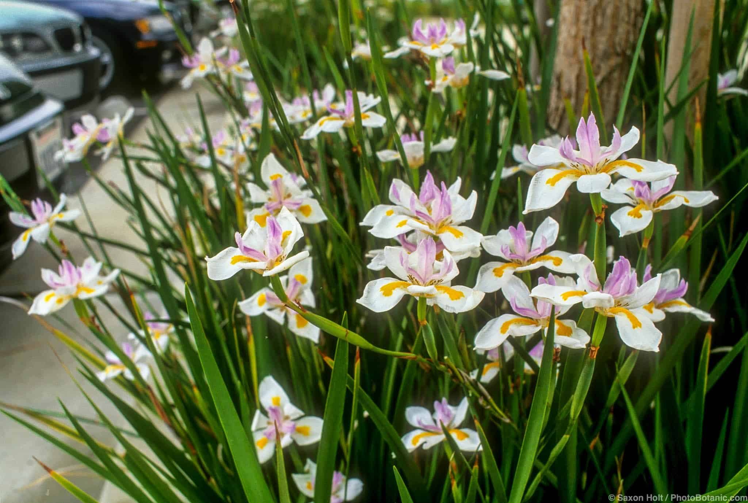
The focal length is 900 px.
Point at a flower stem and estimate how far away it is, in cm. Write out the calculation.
Position in the image: (428, 114)
Endpoints: (416, 189), (434, 57)
Apparent span = √((434 − 416)² + (189 − 57)²) = 133 px
Physical span ≈ 16.1 cm
Distance from the camera = focal length × physical span ÷ apparent span = 900 × 16.1 ÷ 133 = 108.9 cm
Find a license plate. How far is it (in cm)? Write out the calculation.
Position in the image: (48, 149)
Endpoints: (43, 186), (50, 120)
Apparent span = √((50 − 43)² + (186 − 120)²) = 66 px
Physical span ≈ 14.2 cm
Distance from the camera = focal length × physical span ÷ apparent span = 900 × 14.2 ÷ 66 = 193.6 cm
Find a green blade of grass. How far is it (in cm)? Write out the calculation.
Position in the image: (228, 415)
Endpoints: (184, 286), (261, 500)
Apparent span = √((261 − 184)² + (500 − 286)²) = 227 px
Physical span ≈ 21.9 cm
Distance from the camera = focal length × physical span ÷ apparent span = 900 × 21.9 ÷ 227 = 86.8 cm
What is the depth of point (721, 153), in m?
1.225
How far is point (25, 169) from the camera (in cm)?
180.8
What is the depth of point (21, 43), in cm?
248.2
